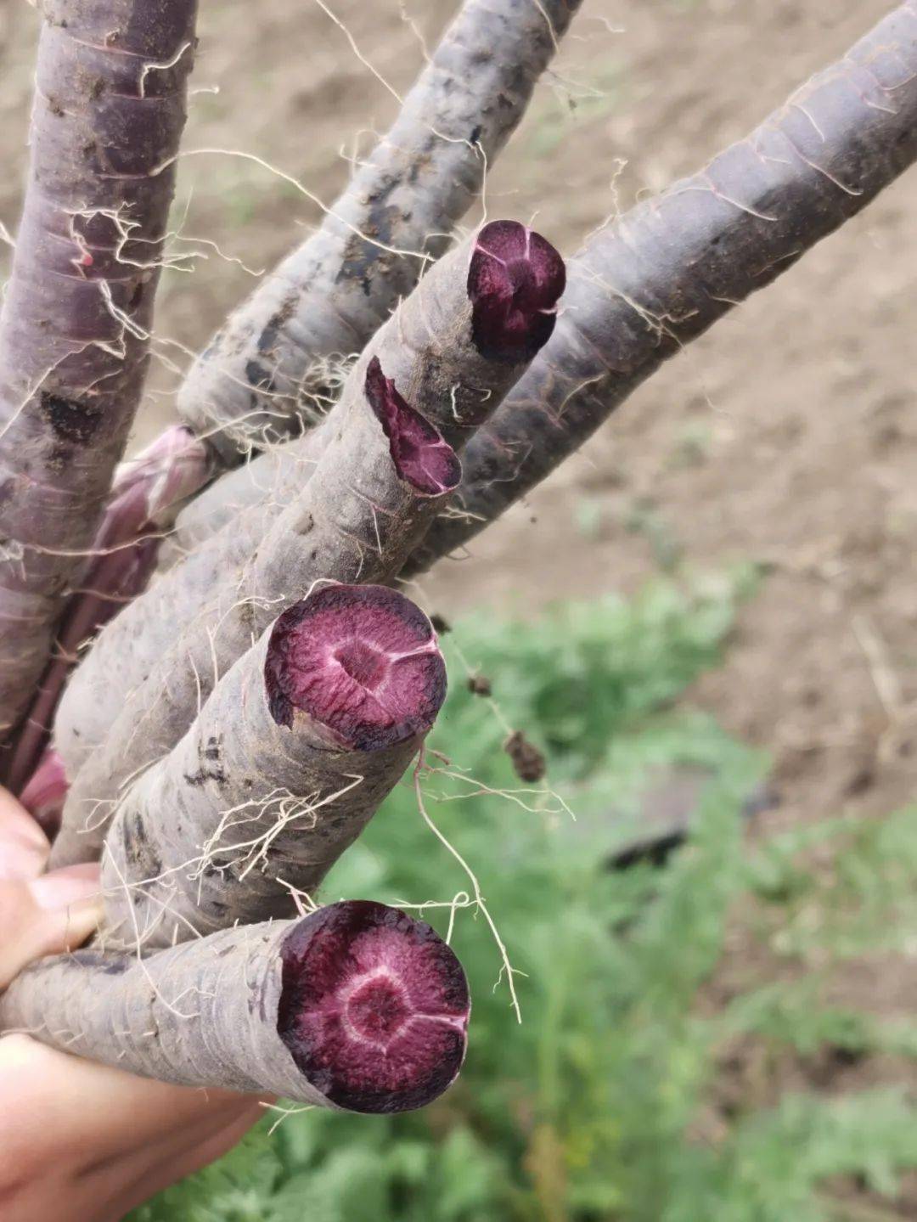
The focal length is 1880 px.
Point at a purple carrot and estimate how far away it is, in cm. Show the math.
Pixel: (317, 515)
Opposite edges: (59, 857), (552, 250)
Size in pixels = √((552 − 59)² + (857 − 250)²) = 782 px
Physical size ≈ 14.0 cm
Distance from the camera = focal length × physical size / size in pixels = 1880 × 14.0 / 782 = 33.7 cm
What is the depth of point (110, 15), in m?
0.347
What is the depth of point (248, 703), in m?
0.320
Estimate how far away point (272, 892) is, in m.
0.341
